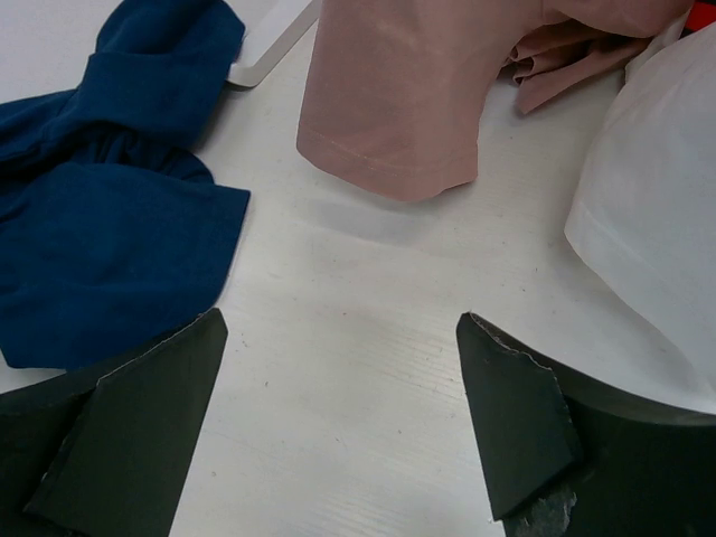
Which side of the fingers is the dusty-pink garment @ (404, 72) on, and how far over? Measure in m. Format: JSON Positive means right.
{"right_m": 0.026}
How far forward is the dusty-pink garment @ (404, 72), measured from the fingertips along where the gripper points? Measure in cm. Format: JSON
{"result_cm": 11.4}
